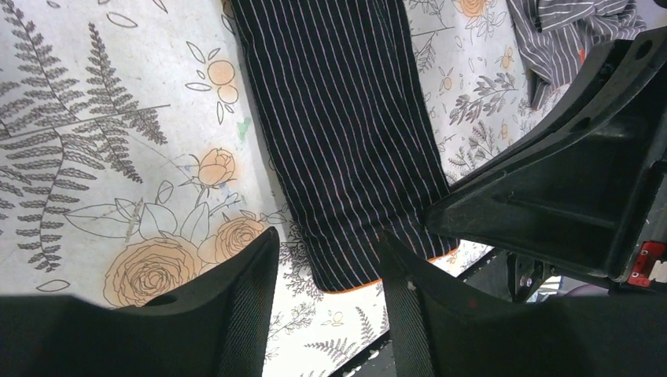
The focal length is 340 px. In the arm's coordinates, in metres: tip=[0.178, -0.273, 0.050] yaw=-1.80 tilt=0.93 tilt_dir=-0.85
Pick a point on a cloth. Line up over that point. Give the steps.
Cloth: at (332, 67)
Spot straight below the gripper: (279, 216)
Error right in the picture ~ 0.027 m
Error up in the picture ~ 0.079 m
Picture right, in the arm's axes = (cos(yaw), sin(yaw)) = (cos(-1.80), sin(-1.80)) = (-0.227, -0.974)
Picture up, in the arm's axes = (-sin(yaw), cos(yaw)) = (0.974, -0.227)
Move = error right * picture right + error up * picture up = 0.027 * (-0.227, -0.974) + 0.079 * (0.974, -0.227) = (0.071, -0.044) m
New position = tip + move = (0.178, -0.273) + (0.071, -0.044) = (0.249, -0.317) m
Length of the move = sqrt(0.071**2 + (-0.044)**2) = 0.084 m
Lined up already (within 0.02 m)? 0.084 >= 0.02, so no
